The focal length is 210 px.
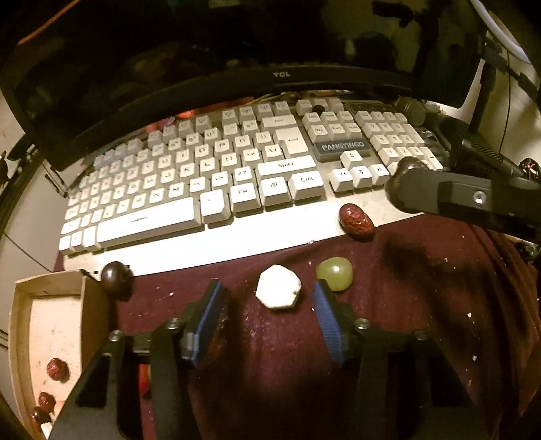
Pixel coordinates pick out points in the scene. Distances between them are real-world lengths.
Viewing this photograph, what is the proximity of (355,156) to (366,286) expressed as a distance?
0.346ft

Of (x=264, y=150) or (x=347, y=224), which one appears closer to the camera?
(x=347, y=224)

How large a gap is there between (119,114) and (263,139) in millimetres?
180

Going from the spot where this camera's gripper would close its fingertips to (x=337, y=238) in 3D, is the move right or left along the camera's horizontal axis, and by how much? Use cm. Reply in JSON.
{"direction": "right", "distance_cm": 5.1}

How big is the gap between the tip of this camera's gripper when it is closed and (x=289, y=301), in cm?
2.4

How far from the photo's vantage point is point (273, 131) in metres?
0.178

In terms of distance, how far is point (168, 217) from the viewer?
14.4 cm

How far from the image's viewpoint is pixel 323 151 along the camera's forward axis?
0.556ft

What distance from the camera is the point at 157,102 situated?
178mm

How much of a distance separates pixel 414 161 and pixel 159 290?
0.592 ft

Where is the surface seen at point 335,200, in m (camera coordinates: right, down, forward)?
(0.054, -0.023, 0.160)

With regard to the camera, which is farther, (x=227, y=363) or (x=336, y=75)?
(x=336, y=75)

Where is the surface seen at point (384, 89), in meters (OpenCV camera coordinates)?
(0.156, -0.187, 0.202)

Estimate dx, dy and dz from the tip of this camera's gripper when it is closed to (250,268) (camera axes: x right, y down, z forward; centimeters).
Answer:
(-1.2, -0.8, 1.1)

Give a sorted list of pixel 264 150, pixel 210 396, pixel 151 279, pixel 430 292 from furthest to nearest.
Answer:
pixel 264 150
pixel 151 279
pixel 430 292
pixel 210 396

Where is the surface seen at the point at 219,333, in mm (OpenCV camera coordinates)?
(-31, 65, 117)

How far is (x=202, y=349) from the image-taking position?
7.2 centimetres

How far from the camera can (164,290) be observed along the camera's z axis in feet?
0.445

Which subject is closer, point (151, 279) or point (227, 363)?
point (227, 363)

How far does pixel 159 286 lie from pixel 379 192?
7.66 inches

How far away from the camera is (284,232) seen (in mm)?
152

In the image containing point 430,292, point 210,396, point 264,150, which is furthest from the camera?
point 264,150

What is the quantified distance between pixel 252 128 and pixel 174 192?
9.0 cm

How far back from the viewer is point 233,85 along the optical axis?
18.5 cm

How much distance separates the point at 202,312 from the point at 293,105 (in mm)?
212

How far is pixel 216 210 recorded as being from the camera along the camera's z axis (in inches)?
5.69

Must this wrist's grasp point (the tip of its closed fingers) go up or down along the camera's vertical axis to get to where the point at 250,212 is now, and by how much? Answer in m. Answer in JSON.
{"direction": "up", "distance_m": 0.048}
